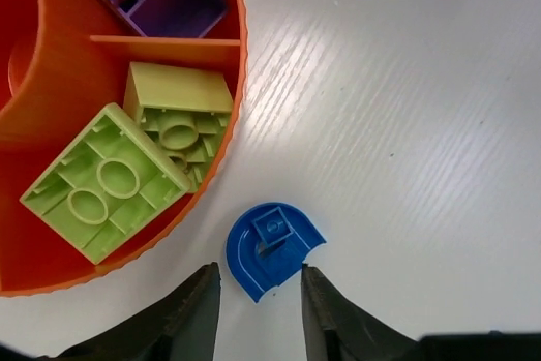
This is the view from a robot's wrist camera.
> Give me the depth of the round orange tray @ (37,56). [cm] Tell me briefly.
The round orange tray sits about 8.8 centimeters away.
> need to line the fingers up with the round orange tray, which way, left or right? Tell me briefly.
Pretty sure it's left.
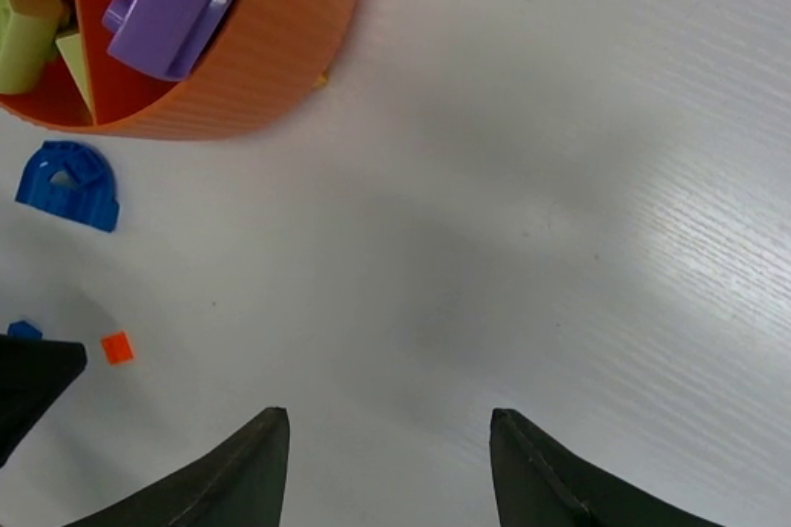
> Give me the depth of the round orange tray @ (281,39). [cm] Tell me briefly.
The round orange tray sits about 20.1 centimeters away.
> need to line the fingers up with the purple lego, which way, left or right? Tell me briefly.
Pretty sure it's left.
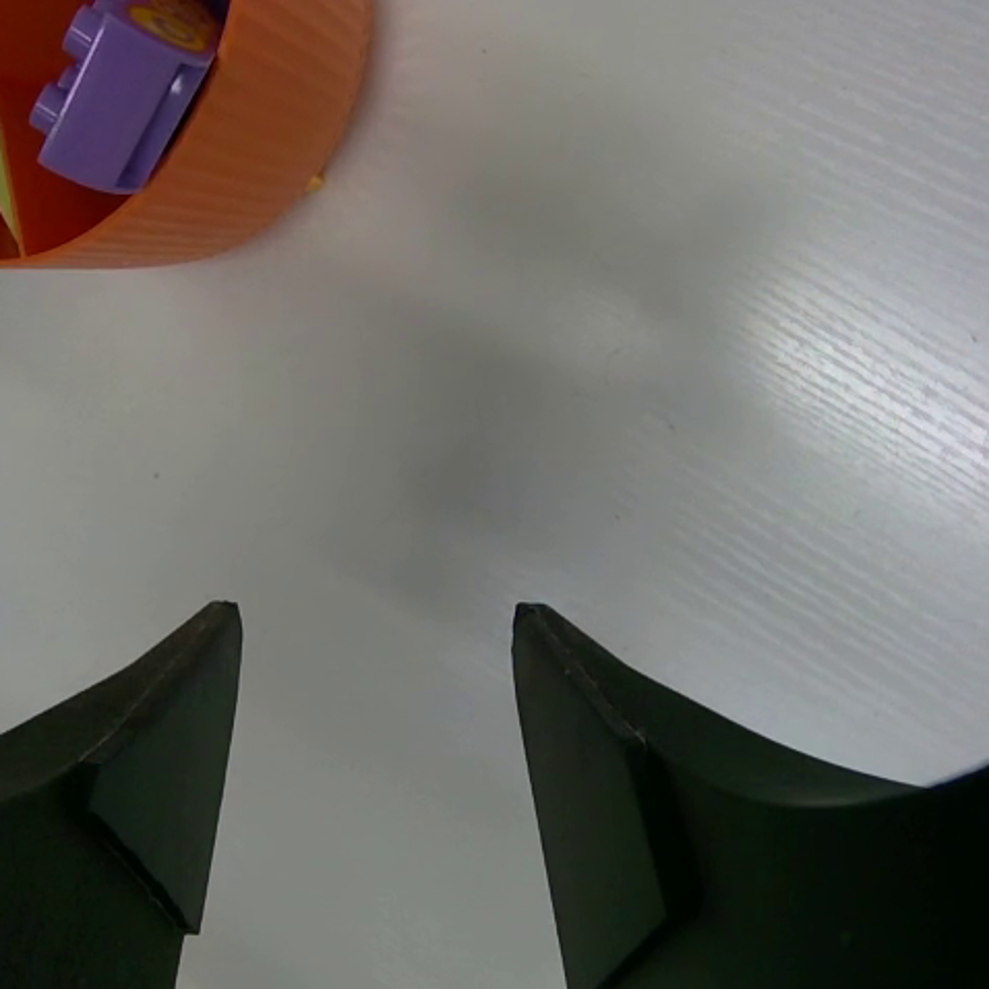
> Give me the depth of the round orange tray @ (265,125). [cm] Tell me briefly.
The round orange tray sits about 19.5 centimeters away.
> need to line the fingers up with the round orange tray, which way, left or right? Tell me briefly.
Pretty sure it's left.
